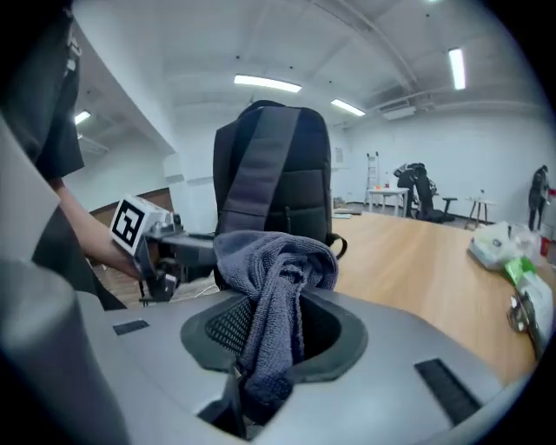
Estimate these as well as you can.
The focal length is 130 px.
Query: I need to know which is nearer the camera, the cloth located at <274, 262> or the backpack located at <278, 165>. Answer in a sentence.
Result: In this photo, of the cloth located at <274, 262> and the backpack located at <278, 165>, the one closer to the camera is the cloth.
Query: If I'm looking through this camera, how far away is the spot at pixel <359, 114> in feet? Use a full sentence.
Result: The distance from the camera to the spot at pixel <359, 114> comes out to 8.5 ft.
Query: How far off is the cloth located at <274, 262> from the backpack located at <278, 165> in feet? Answer in a sentence.
Result: The vector from the backpack located at <278, 165> to the cloth located at <274, 262> has a length of 0.7 ft.
Query: Is the spot at pixel <186, 223> farther from the camera than the spot at pixel <289, 126>, or is it the other way around? Answer in a sentence.
Result: Ranking the spot at pixel <186, 223> and the spot at pixel <289, 126> by depth, the farther comes out as the spot at pixel <186, 223>.
Query: Tell me the distance from the viewpoint to the spot at pixel <194, 116>. [feet] Answer in a sentence.
Result: The range from the camera to the spot at pixel <194, 116> is 7.7 ft.
Query: Tell me how far into the scene the spot at pixel <194, 156> sits, measured from the camera. [feet] Answer in a sentence.
Result: The z-distance from the camera to the spot at pixel <194, 156> is 8.6 ft.
Query: Between the spot at pixel <170, 180> and the spot at pixel <186, 223>, how far is it in feet? Answer in a sentence.
Result: The 3D distance between the spot at pixel <186, 223> and the spot at pixel <170, 180> comes to 3.6 ft.
